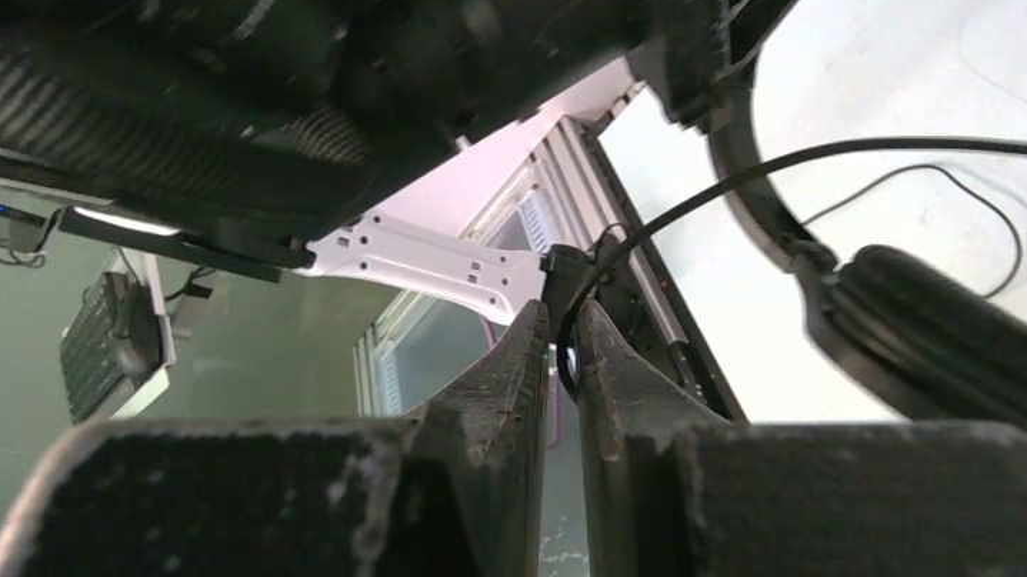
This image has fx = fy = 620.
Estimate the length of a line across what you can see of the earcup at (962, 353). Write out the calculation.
Actual size ~ 3.0 cm
Endpoints: (937, 396), (992, 304)
Size in the image = sqrt((992 - 937)**2 + (396 - 304)**2) = 107 px
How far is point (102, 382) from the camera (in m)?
0.726
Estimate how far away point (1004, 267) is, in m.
0.408
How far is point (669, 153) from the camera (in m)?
0.668
